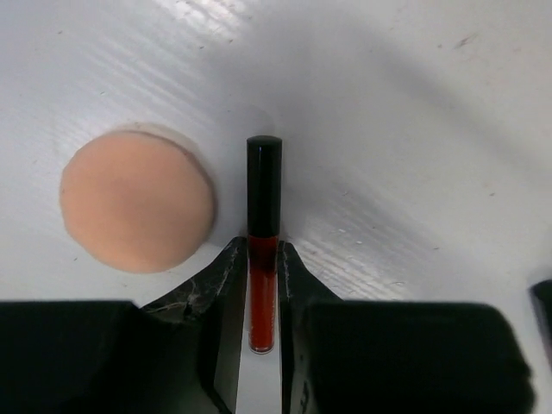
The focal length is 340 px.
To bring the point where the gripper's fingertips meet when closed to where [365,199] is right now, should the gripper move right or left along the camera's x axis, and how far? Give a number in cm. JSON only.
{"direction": "right", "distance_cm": 4.4}

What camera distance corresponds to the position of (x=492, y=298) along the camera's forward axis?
17.1cm

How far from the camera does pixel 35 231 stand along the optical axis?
0.469 feet

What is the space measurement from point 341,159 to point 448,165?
0.046 meters

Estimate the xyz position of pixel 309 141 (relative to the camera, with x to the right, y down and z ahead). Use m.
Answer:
(0.013, -0.027, 0.133)

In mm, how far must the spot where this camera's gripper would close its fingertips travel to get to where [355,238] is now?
42

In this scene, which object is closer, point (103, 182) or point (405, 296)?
point (103, 182)

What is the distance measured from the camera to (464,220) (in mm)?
152

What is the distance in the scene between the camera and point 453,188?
0.475 feet

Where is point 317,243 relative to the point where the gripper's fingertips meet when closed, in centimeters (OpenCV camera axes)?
(2.5, -0.2, 0.3)

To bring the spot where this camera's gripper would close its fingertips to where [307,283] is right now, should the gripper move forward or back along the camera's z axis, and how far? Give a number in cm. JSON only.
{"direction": "back", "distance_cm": 5.5}

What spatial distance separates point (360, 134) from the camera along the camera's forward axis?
0.133m

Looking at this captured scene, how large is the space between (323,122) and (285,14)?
40 millimetres

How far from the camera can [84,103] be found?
0.123 meters

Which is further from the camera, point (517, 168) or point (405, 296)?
point (405, 296)

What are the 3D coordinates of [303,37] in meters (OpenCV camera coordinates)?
(0.009, -0.060, 0.118)

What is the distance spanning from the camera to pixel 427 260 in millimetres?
159

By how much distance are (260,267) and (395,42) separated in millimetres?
101

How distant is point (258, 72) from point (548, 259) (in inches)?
6.38

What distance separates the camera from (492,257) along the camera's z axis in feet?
0.527

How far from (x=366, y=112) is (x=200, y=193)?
7.2 centimetres

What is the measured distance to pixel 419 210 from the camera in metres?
0.148

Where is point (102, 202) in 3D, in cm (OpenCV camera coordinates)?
(-6.9, -0.3, 13.4)

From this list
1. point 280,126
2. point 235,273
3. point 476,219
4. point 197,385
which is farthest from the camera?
point 476,219

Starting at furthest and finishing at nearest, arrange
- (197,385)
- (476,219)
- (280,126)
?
(476,219) > (280,126) > (197,385)

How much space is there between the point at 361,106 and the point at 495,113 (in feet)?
0.178
